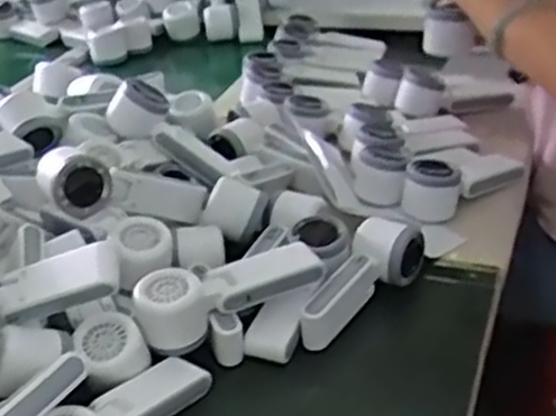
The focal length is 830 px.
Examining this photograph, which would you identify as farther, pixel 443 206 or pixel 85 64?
pixel 85 64

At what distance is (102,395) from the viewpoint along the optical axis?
62.8 cm

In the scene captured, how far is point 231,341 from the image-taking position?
0.69 m

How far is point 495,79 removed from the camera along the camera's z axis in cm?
106.4

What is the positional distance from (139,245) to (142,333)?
3.42 inches

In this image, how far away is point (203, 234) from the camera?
0.78 meters

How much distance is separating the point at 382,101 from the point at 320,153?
228 mm

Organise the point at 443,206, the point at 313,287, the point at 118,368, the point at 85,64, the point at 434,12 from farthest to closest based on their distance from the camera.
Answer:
the point at 85,64, the point at 434,12, the point at 443,206, the point at 313,287, the point at 118,368

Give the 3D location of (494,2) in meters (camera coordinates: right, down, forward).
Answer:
(0.212, -0.201, 0.827)

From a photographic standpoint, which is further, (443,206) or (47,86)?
(47,86)

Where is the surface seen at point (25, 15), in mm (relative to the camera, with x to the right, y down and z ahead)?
(-465, -355, 1515)

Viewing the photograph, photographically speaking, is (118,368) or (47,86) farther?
(47,86)

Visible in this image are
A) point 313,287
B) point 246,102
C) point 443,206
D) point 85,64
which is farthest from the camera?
point 85,64

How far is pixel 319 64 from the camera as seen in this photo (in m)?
1.24

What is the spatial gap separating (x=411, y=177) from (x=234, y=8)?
0.65m

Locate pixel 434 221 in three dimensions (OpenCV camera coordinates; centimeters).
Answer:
(16.6, 1.5, 88.6)

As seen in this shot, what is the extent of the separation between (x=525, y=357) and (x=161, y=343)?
2.154 ft

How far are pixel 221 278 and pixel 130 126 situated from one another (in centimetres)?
27.6

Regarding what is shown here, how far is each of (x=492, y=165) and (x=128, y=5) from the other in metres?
0.83

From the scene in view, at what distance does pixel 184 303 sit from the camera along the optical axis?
0.67 metres

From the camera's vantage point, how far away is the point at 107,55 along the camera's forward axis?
1340 mm

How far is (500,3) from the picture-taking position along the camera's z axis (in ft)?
2.67

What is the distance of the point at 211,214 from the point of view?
2.680ft
